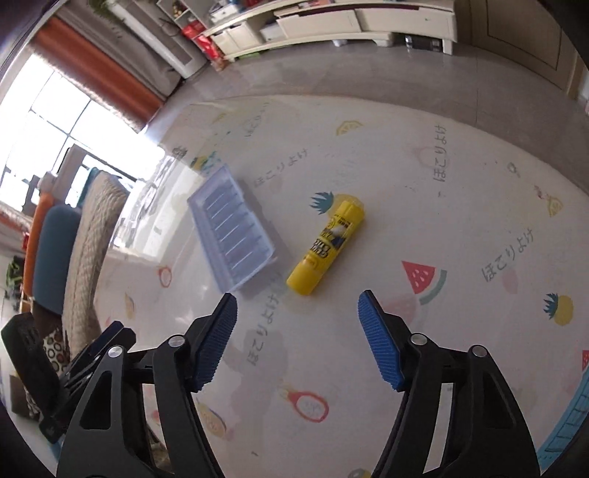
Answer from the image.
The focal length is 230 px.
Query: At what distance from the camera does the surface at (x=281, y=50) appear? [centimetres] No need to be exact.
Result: 133 cm.
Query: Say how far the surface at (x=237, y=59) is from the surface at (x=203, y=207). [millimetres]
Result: 2139 mm.
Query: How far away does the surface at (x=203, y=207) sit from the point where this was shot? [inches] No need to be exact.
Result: 12 in.
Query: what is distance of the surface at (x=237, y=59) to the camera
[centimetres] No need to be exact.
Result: 157 cm.
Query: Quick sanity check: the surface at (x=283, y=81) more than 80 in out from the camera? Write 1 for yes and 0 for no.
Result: 0
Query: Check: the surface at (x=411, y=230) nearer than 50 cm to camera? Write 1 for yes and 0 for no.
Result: 1
